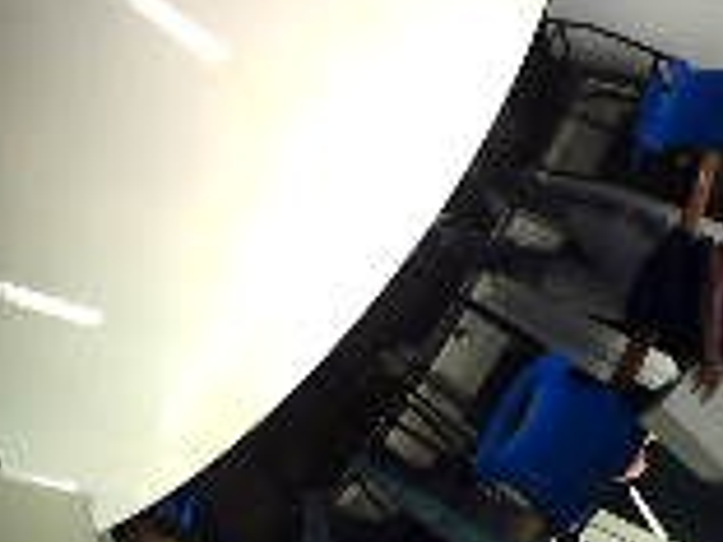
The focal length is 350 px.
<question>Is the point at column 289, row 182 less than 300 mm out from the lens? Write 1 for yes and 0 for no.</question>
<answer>1</answer>
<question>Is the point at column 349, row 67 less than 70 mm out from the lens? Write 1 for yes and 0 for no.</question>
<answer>0</answer>
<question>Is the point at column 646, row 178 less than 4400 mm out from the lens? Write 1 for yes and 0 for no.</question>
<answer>1</answer>
